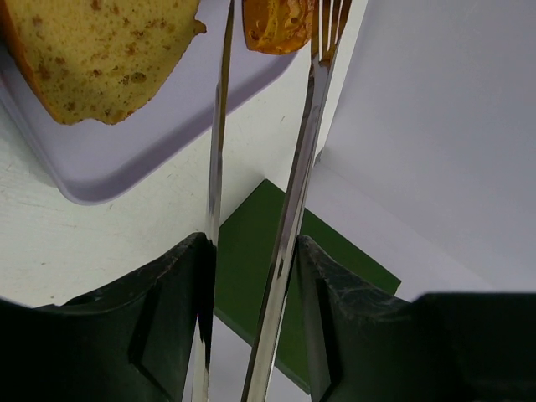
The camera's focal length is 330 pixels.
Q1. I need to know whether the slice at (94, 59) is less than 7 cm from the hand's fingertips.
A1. No.

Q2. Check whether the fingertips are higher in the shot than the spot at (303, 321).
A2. Yes.

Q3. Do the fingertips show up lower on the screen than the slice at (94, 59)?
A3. Yes.

